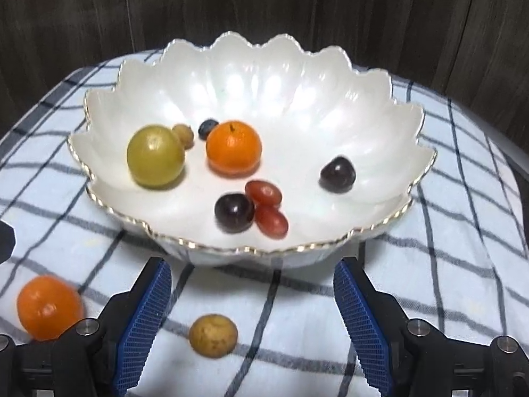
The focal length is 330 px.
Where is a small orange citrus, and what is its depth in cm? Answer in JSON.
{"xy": [234, 146], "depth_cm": 25.6}
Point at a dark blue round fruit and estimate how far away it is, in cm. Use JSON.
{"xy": [234, 209], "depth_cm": 22.3}
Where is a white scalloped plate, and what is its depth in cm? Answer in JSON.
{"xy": [314, 111], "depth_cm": 33.4}
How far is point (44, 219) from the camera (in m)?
0.235
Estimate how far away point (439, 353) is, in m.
0.061
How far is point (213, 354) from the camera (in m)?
0.163
